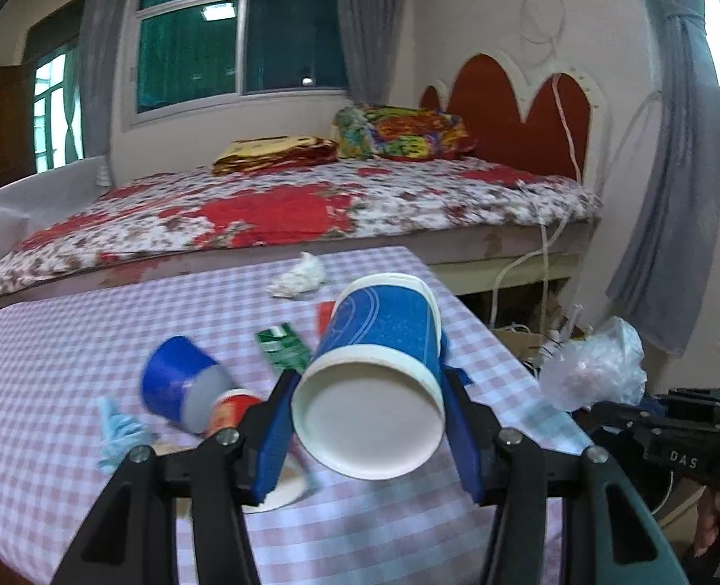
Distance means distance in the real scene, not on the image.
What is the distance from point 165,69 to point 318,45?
1.105 meters

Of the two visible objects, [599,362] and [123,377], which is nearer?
[599,362]

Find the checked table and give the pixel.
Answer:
[72, 317]

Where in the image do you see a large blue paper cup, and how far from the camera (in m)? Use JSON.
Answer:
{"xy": [377, 357], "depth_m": 0.093}

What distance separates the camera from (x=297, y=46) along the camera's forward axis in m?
1.637

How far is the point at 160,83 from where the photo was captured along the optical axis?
4.811ft

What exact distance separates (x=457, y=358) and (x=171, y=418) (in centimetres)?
28.4

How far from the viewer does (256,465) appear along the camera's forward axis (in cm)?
7.0

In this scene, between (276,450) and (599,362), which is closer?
(276,450)

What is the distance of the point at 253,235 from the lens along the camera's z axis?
55.6 cm

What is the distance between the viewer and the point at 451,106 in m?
1.431

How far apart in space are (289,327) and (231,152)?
108.6 centimetres

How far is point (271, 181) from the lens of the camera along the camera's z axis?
85.1 centimetres

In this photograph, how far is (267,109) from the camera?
176.7 centimetres

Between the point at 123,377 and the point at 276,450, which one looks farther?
the point at 123,377

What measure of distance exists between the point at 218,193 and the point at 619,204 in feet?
3.910

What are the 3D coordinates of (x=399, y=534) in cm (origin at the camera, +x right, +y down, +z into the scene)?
(2.6, 16.5, 16.4)

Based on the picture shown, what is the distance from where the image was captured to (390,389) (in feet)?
0.312

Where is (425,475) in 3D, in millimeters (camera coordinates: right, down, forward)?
(50, 140, 206)
